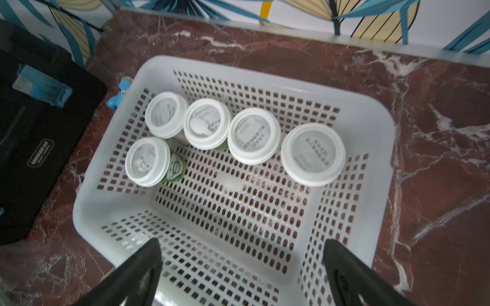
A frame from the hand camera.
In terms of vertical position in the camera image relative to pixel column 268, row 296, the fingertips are further up.
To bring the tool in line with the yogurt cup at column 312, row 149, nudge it right.
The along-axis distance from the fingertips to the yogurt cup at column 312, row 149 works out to 4.8 inches.
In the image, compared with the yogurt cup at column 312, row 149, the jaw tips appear lower.
